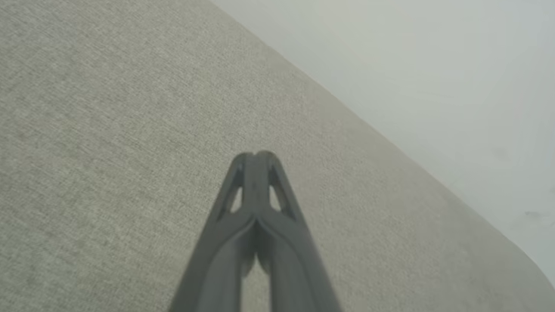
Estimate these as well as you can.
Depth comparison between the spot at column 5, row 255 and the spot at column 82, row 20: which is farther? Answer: spot at column 82, row 20
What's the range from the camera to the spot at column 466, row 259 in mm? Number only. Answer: 438
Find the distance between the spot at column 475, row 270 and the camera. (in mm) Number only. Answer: 437
